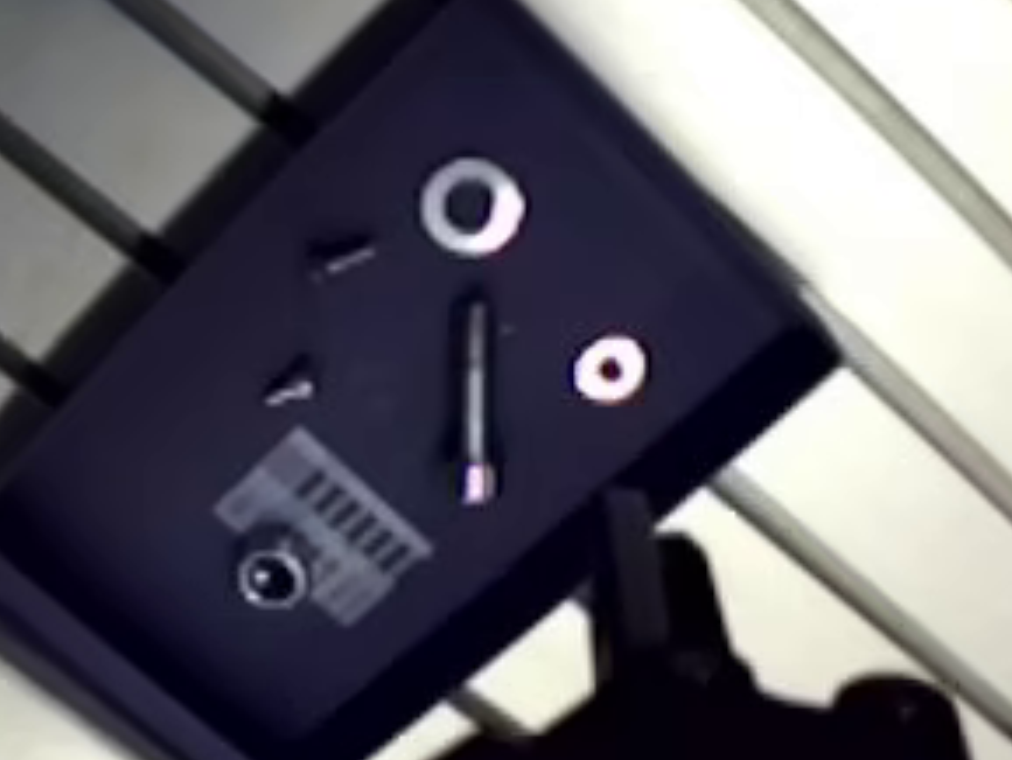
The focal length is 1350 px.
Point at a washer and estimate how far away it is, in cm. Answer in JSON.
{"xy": [474, 169], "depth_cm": 32.1}
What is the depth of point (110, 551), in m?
0.359
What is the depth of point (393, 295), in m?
0.335
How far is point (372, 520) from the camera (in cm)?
35.7
